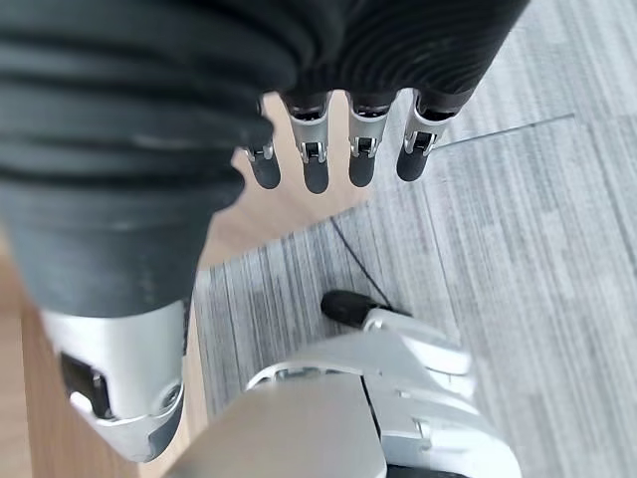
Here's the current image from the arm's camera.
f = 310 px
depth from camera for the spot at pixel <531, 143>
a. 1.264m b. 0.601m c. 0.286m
b.
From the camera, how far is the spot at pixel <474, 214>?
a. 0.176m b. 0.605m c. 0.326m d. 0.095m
b.
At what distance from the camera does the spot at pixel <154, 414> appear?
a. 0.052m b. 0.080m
b.
